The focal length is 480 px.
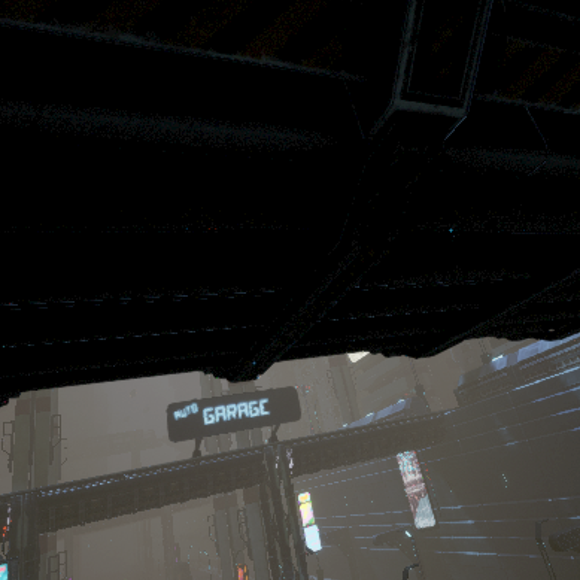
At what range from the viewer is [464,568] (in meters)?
34.7

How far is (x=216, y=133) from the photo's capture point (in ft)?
3.94

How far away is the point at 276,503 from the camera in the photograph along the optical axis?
97.2ft

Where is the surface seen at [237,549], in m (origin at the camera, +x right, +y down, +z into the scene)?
(-4.67, 23.72, 46.62)

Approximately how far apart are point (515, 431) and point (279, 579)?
16.4m

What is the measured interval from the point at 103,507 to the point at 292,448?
10927 mm

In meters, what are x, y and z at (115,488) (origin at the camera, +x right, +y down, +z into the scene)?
(-9.22, 10.43, 26.83)

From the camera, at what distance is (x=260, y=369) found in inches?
106

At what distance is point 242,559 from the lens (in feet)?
152

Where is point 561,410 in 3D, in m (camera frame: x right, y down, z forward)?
(15.01, 6.55, 26.44)

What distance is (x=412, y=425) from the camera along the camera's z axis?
112ft

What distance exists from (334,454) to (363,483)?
1745 centimetres

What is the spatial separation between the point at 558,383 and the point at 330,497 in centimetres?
3423

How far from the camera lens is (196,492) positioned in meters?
28.4

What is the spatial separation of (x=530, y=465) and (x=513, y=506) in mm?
3039

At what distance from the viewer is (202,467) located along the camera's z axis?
28528mm

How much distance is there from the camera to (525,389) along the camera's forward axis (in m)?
28.3
